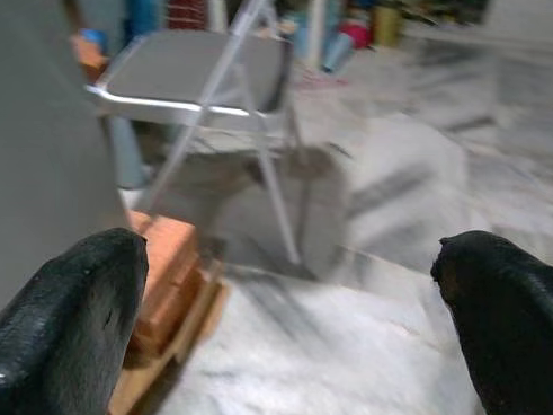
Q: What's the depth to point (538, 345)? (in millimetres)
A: ~69 mm.
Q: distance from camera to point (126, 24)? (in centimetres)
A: ~107.5 cm.
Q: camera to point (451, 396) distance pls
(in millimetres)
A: ~858 mm.
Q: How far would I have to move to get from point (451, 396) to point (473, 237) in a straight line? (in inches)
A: ~34.9 in.
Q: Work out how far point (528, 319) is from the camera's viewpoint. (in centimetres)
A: ~7.2 cm.
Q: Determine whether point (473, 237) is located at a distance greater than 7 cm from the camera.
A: Yes.
